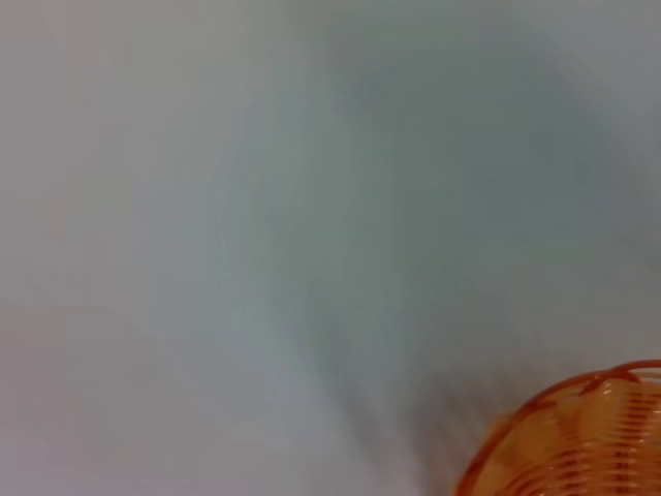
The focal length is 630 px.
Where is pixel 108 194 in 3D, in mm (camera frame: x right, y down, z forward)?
(-86, -23, 253)

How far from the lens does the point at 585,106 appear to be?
303mm

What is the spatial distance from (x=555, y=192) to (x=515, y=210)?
22 millimetres

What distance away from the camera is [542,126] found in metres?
0.30

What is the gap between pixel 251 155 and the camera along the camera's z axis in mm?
268

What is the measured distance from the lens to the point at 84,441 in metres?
0.23

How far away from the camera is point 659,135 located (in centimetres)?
30.5

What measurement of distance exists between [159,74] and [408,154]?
113mm

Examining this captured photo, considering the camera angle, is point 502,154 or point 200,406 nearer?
point 200,406

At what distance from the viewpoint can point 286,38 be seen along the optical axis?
0.941ft

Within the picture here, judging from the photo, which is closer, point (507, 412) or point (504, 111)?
point (507, 412)

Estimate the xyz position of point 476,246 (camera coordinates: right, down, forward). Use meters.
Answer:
(0.066, -0.002, 0.273)

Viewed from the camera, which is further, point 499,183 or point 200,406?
point 499,183

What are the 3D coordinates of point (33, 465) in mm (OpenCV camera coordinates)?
(-101, 75, 222)

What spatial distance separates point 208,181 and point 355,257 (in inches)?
2.73

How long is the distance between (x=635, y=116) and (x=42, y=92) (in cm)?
26.9

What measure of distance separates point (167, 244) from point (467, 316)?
0.415ft

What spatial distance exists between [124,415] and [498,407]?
0.475ft

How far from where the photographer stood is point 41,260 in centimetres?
24.2

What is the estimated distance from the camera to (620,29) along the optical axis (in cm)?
31.9

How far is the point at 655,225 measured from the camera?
29.1 centimetres
